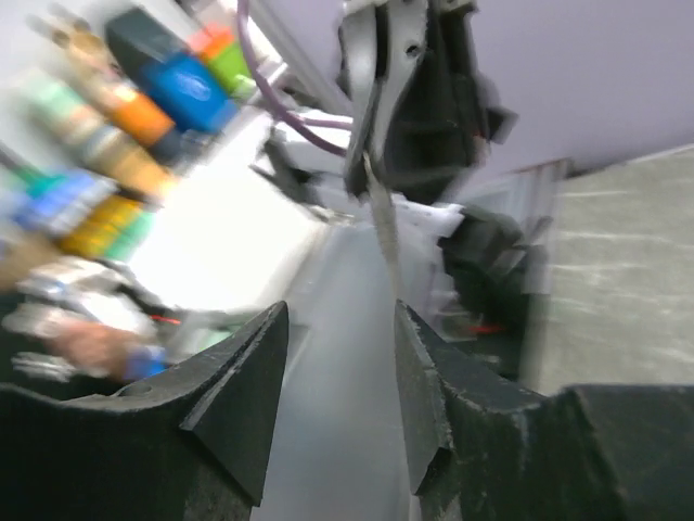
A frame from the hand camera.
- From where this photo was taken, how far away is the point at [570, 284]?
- Looks like 52 centimetres.
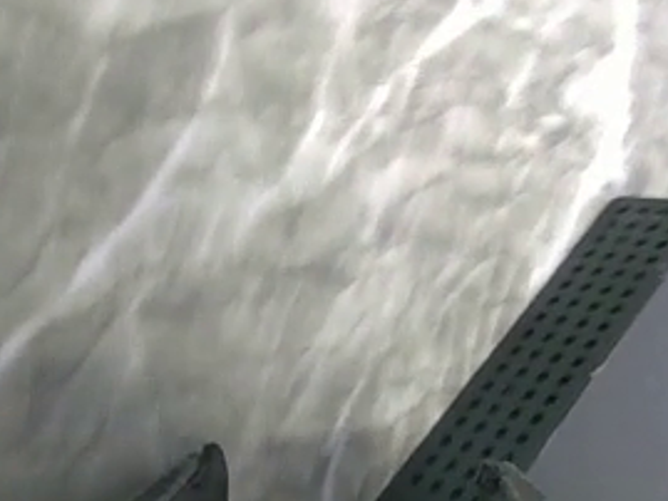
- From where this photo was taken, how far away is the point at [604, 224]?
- Looks like 21 centimetres.
